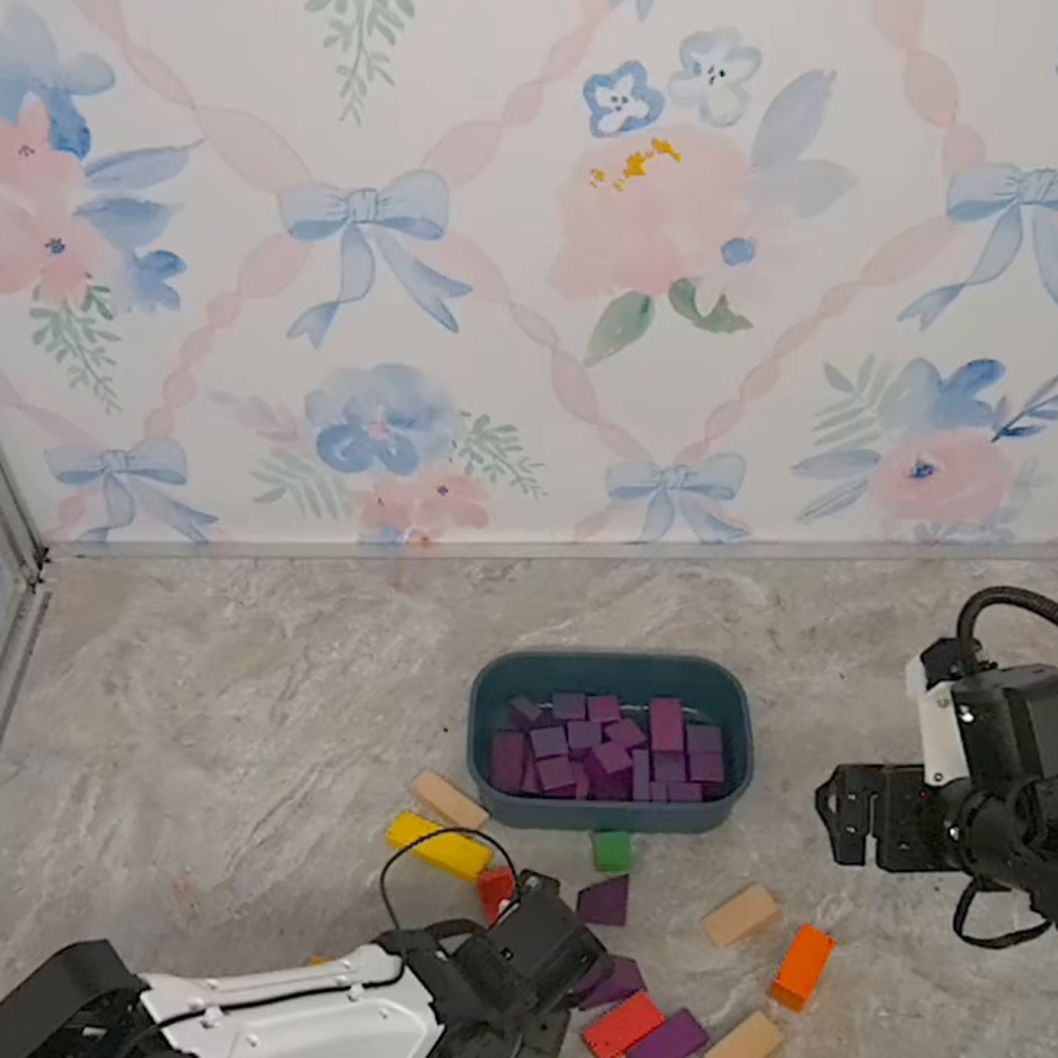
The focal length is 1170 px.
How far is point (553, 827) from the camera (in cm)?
101.0
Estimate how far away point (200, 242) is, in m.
1.00
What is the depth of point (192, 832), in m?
1.02
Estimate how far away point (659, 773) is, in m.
1.04
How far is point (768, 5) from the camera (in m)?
0.85
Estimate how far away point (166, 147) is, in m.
0.94
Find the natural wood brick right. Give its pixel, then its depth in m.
(754, 910), 0.965 m
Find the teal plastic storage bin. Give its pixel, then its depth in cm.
(607, 742), 104.1 cm
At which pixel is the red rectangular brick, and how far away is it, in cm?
(607, 1036), 89.7 cm
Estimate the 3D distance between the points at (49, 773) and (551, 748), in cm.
45.7
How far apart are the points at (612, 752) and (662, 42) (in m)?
0.57
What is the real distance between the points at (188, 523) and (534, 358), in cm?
41.8
